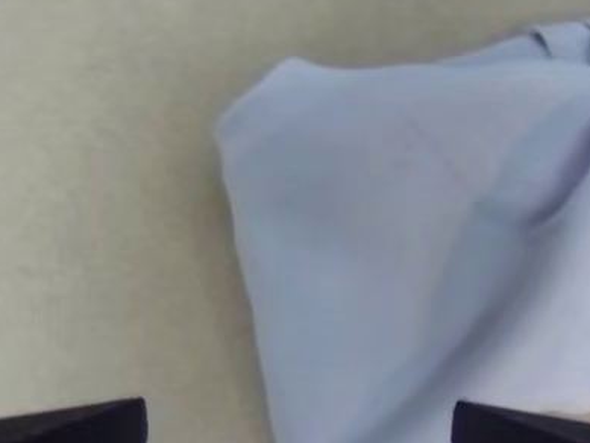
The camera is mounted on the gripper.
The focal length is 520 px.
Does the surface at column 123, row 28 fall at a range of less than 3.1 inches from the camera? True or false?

false

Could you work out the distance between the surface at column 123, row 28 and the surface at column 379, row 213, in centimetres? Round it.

about 13 centimetres

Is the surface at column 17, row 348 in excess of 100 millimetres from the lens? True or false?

true

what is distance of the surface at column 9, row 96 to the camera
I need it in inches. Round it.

about 7 inches

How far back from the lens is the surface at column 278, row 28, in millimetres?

about 209 millimetres

